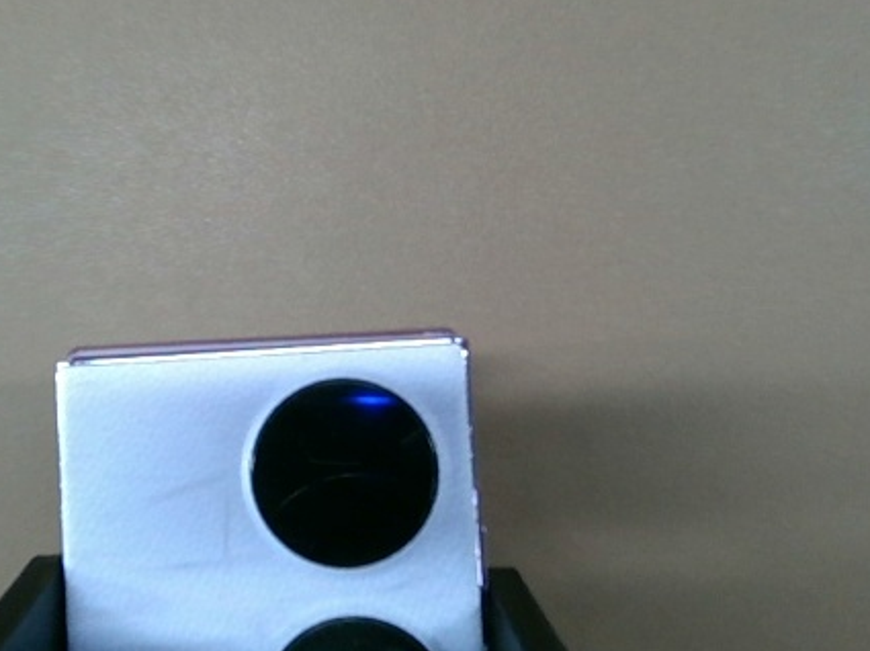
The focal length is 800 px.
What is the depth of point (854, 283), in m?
0.189
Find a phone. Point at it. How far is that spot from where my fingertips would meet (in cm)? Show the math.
Where the fingertips would meet: at (284, 590), depth ≈ 16.4 cm
Phone: at (275, 570), depth ≈ 13.8 cm
Forward = object depth − fingertip depth = 13.8 − 16.4 = -2.6 cm
Right of the fingertips ≈ 0.0 cm
Down from the fingertips ≈ -1.3 cm
Total distance = √(forward² + right² + down²) = √((-2.6)² + 0.0² + (-1.3)²) = 2.9 cm
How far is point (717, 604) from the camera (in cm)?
18.8
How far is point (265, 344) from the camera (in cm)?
14.5
